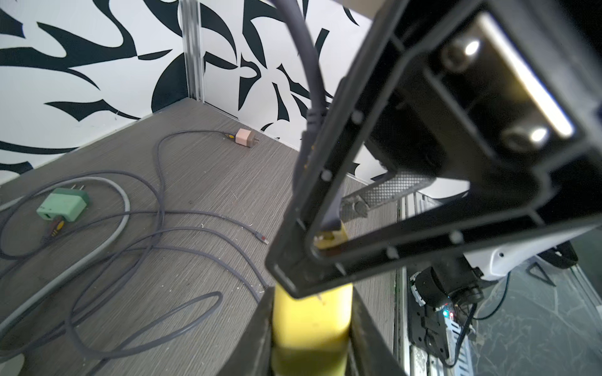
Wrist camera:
I'd like the distance from the camera to the spot at (138, 321).
28.9 cm

What distance separates the spot at (180, 281) from the camera?
33.4 cm

what is distance between the spot at (437, 310) and the spot at (180, 281)
47.9 cm

is the camera less than 20 cm away from the spot at (94, 230)
No

depth of the spot at (95, 22)
41.7 cm

The spot at (348, 313) — depth?
7.3 cm

